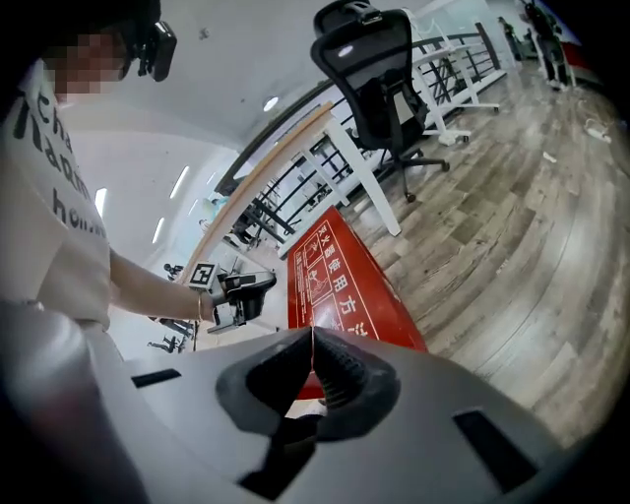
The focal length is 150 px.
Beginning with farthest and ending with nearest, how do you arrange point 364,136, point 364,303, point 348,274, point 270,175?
1. point 364,136
2. point 270,175
3. point 348,274
4. point 364,303

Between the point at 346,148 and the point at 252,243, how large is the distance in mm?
3090

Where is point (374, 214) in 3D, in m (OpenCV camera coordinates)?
(0.461, -0.325, 1.070)

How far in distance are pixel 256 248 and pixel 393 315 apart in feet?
9.850

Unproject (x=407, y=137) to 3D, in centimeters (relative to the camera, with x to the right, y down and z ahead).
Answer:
(50.3, -64.7, 60.2)

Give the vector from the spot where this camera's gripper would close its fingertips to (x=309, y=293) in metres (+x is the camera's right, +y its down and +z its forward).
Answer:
(-0.001, 0.014, 0.156)

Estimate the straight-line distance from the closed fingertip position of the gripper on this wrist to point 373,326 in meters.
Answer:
0.085

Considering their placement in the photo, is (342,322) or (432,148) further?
(432,148)

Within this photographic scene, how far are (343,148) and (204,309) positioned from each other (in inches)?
28.15

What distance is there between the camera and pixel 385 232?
904 mm

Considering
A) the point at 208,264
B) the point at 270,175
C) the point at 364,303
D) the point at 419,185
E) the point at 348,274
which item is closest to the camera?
the point at 364,303

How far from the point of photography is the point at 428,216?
0.732 meters

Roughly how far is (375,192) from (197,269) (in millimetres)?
758

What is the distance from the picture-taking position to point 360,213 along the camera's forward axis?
1.191m

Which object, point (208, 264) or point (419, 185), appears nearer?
point (208, 264)

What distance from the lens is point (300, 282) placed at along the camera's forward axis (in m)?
0.305

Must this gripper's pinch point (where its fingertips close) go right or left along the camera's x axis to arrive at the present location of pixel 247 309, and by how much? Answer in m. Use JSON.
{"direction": "left", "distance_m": 0.145}

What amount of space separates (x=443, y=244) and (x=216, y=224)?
1042 millimetres

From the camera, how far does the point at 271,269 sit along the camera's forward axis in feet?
5.915

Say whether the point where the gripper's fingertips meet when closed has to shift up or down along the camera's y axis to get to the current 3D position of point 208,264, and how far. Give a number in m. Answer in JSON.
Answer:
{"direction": "up", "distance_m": 0.036}

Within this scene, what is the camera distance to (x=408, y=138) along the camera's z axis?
607 millimetres

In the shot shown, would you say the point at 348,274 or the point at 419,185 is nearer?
the point at 348,274

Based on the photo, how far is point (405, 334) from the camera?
0.391 ft

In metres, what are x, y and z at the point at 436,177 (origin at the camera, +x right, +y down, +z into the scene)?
(0.866, -0.560, 0.808)

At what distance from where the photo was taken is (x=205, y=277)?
0.274m

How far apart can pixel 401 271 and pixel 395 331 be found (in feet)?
2.217

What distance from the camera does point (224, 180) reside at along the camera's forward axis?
1.160 meters
